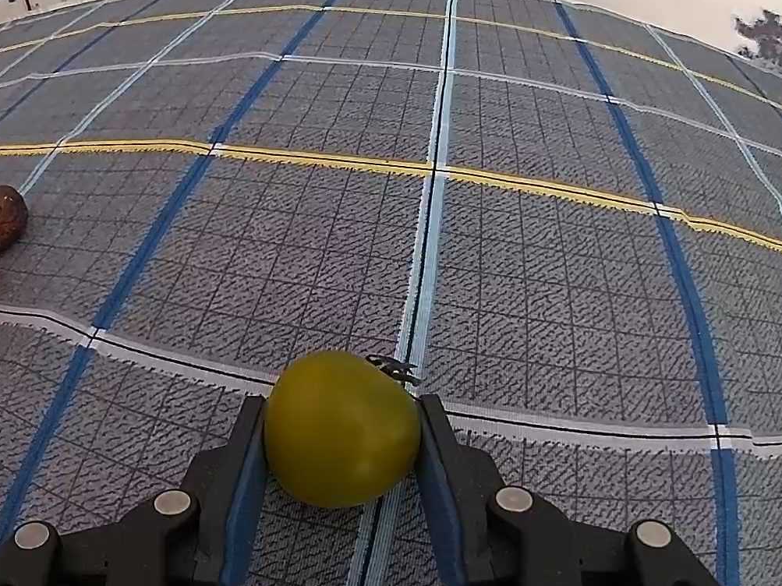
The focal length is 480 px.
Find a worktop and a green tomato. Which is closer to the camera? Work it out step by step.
Worktop: at (500, 259), depth ≈ 16.3 cm
Green tomato: at (342, 439), depth ≈ 9.3 cm
Comparison: 9.3 < 16.3
Closer: green tomato
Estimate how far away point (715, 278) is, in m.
0.15
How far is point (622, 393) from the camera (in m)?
0.13
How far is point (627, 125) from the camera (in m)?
0.23
